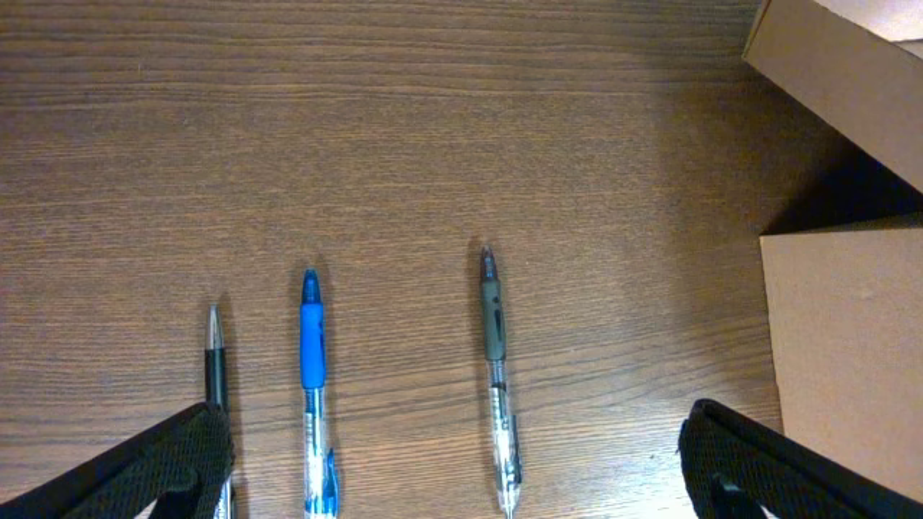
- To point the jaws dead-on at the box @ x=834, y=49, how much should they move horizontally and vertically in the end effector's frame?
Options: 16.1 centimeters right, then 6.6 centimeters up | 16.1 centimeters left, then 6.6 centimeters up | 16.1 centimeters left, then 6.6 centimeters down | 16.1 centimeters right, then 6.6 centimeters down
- 16.1 centimeters right, then 6.6 centimeters up
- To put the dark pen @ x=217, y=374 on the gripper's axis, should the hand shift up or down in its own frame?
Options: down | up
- down
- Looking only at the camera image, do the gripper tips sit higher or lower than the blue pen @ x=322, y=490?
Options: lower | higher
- higher
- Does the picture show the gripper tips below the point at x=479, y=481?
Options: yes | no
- no
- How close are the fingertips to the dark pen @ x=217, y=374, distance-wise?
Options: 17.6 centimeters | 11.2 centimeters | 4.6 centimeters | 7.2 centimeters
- 17.6 centimeters
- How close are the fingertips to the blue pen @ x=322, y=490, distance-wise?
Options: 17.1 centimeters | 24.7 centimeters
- 17.1 centimeters
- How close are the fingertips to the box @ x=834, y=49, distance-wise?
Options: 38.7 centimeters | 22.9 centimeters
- 22.9 centimeters
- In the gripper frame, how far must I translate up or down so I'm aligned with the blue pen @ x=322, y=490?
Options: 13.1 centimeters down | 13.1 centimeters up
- 13.1 centimeters down
